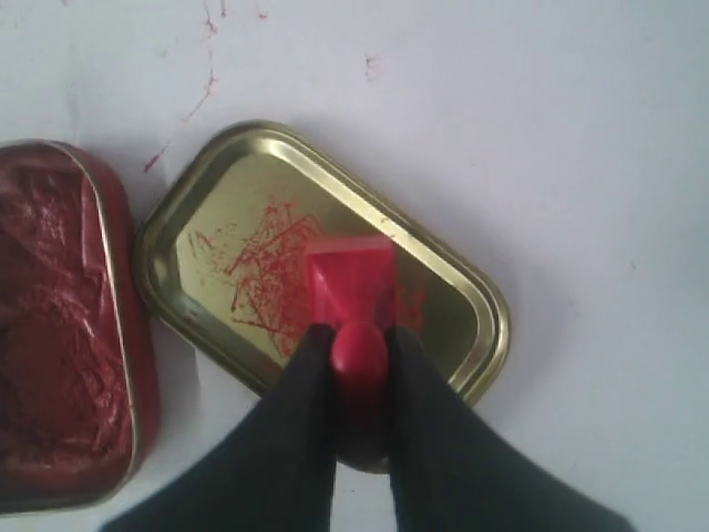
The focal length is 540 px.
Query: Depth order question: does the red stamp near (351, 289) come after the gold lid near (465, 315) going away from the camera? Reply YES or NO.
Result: NO
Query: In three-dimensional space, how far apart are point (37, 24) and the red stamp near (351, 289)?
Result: 0.185 meters
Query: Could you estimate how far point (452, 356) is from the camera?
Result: 0.207 meters
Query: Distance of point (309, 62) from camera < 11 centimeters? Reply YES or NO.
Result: NO
